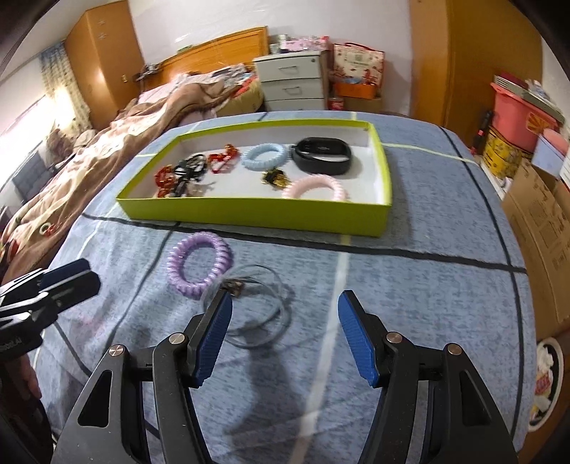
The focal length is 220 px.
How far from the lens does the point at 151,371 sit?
5.9cm

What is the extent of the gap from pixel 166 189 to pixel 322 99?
4.004ft

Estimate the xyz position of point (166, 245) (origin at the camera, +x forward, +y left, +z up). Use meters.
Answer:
(0.180, 0.107, -0.005)

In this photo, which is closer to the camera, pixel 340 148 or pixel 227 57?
pixel 340 148

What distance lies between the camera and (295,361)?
0.110 meters

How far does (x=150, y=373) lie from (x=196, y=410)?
61mm

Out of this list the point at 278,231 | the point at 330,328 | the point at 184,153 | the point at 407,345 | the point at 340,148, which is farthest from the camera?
the point at 184,153

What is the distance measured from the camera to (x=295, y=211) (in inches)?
5.94

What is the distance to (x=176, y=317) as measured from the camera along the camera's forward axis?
0.439 feet

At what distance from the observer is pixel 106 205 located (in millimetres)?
256

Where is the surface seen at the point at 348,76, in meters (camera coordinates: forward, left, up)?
(1.134, -0.442, 1.100)

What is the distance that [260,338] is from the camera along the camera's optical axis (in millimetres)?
120

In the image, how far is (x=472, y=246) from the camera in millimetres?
129

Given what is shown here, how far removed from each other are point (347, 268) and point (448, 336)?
0.275 feet

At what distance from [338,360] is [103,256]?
0.255 metres

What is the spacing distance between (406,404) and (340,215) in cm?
12.0

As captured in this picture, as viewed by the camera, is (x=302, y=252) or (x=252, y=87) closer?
(x=302, y=252)

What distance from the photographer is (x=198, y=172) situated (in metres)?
0.236

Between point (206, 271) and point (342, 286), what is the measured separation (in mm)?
97

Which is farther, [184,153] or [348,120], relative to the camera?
[184,153]

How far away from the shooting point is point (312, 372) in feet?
0.341

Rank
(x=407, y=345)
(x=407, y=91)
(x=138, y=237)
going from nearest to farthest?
(x=407, y=345) < (x=138, y=237) < (x=407, y=91)

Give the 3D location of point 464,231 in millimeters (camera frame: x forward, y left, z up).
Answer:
(140, -153, 8)
